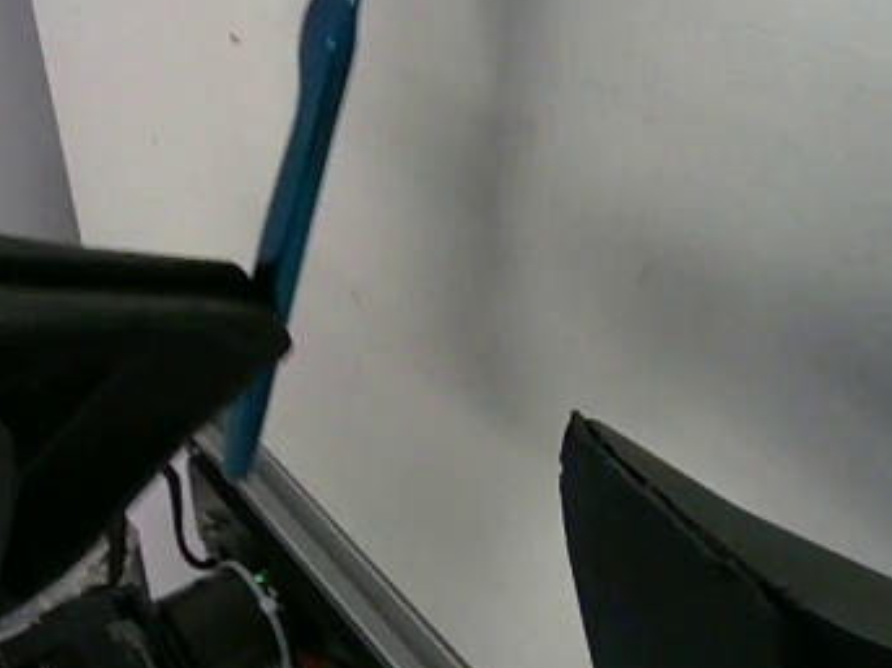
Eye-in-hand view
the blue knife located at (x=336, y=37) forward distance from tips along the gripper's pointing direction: 0.093 m
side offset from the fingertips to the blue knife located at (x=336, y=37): right 0.007 m
